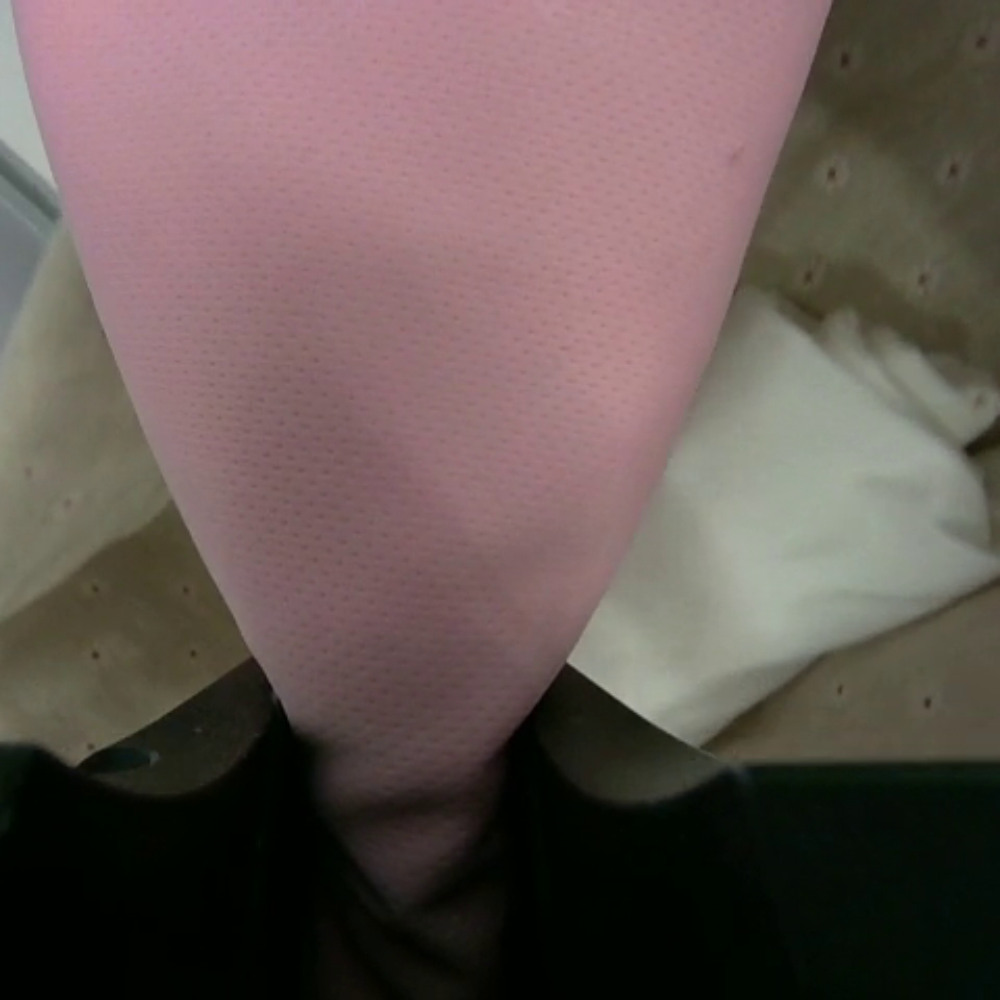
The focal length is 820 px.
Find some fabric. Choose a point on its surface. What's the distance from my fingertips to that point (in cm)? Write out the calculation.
Where the fingertips would meet: pixel (402, 605), depth ~ 14.9 cm
Fabric: pixel (819, 515), depth ~ 23.7 cm
Forward = object depth - fingertip depth = 23.7 - 14.9 = 8.8 cm
Right of the fingertips ~ 12.1 cm
Down from the fingertips ~ -1.5 cm
Distance = sqrt(forward**2 + right**2 + down**2) = sqrt(8.8**2 + 12.1**2 + (-1.5)**2) = 15.0 cm
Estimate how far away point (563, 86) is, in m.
0.083
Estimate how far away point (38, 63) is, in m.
0.090
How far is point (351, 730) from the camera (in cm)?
9.2
